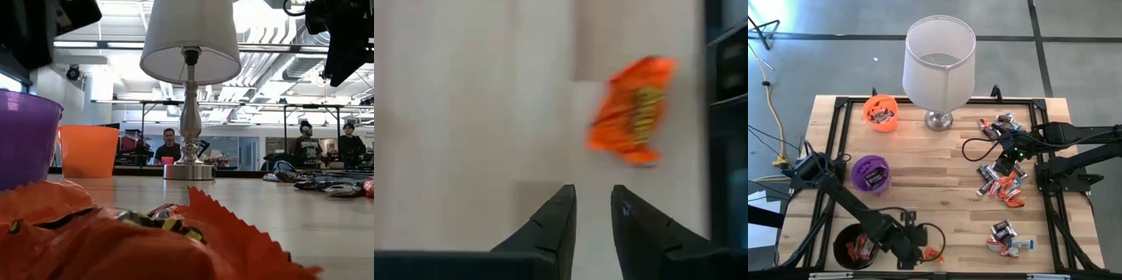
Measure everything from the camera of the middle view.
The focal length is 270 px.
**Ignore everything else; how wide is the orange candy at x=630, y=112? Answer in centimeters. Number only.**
4.2

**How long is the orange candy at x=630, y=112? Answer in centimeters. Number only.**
6.4

